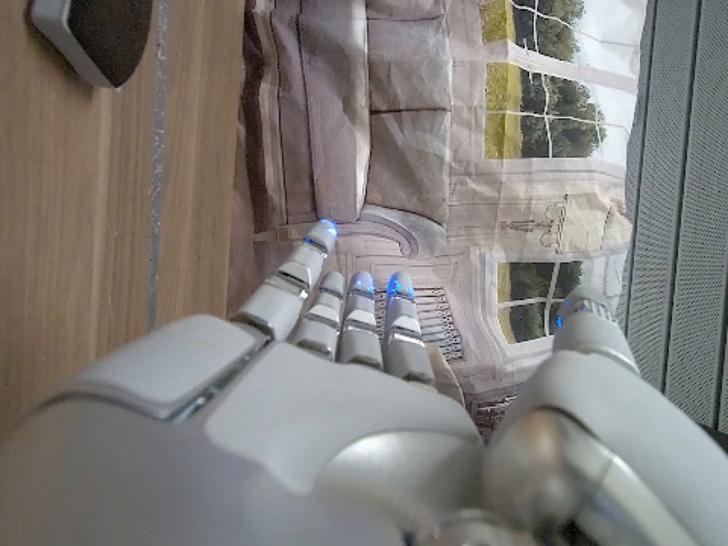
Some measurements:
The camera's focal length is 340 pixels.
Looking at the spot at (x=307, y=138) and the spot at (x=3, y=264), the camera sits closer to the spot at (x=3, y=264).
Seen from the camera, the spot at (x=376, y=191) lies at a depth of 64.3 centimeters.
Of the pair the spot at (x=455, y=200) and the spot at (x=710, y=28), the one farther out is the spot at (x=710, y=28).
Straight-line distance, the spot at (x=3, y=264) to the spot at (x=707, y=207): 177.7 centimeters.
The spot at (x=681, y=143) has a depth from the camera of 126.4 centimeters.
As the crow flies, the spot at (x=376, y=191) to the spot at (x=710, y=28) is 162.5 centimeters.
